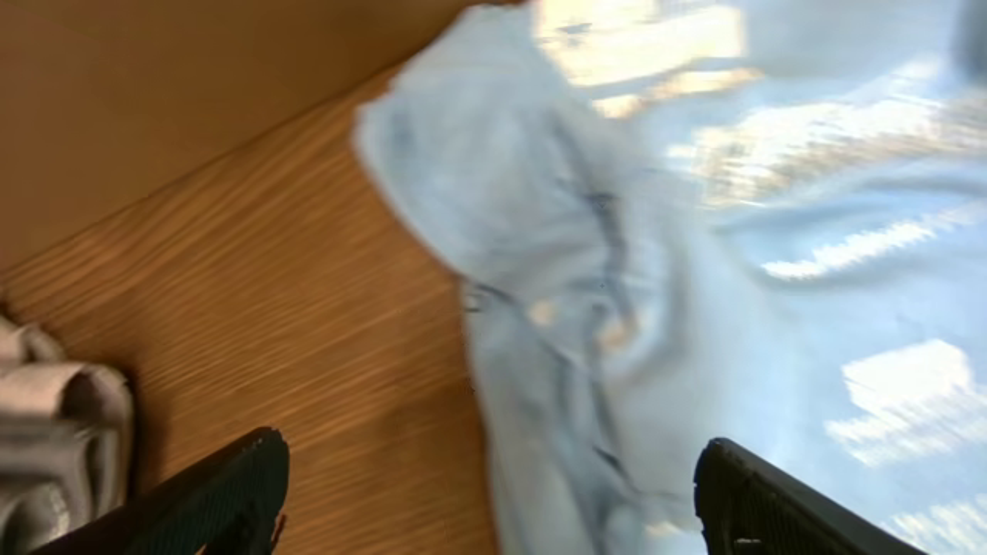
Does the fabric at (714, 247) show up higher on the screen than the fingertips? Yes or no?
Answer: yes
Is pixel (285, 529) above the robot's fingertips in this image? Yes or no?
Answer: no
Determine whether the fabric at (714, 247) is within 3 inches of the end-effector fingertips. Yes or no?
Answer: no
